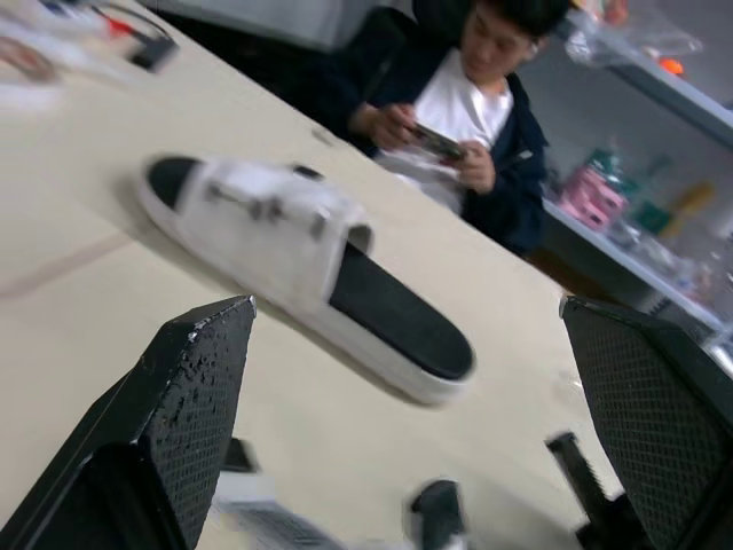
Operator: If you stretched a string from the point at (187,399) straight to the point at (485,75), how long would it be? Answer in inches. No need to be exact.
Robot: Approx. 42 in
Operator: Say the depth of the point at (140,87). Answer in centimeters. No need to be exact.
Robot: Approx. 46 cm
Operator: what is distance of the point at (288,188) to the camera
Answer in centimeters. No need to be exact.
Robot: Approx. 29 cm
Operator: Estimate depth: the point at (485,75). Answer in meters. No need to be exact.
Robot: Approx. 1.00 m
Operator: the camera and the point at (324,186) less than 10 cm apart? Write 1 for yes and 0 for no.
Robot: 0
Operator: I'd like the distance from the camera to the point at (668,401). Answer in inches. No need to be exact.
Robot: Approx. 3 in
